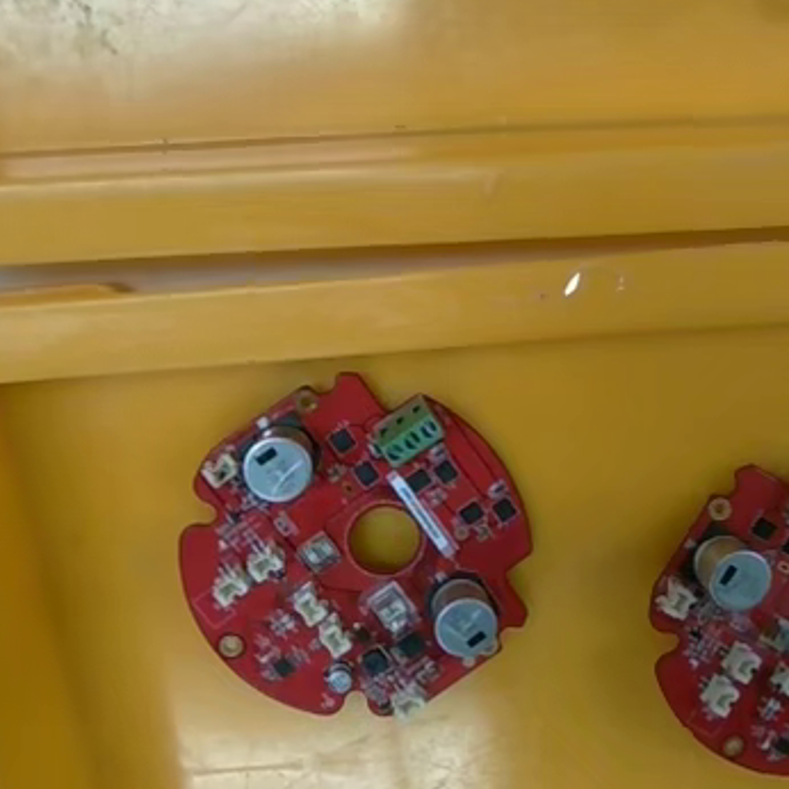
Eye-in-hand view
More than 72 millimeters wide: is that true of the circuit board at (277, 580)?

yes

What's the camera depth reading for the circuit board at (277, 580)? Roughly is fine.

236 millimeters

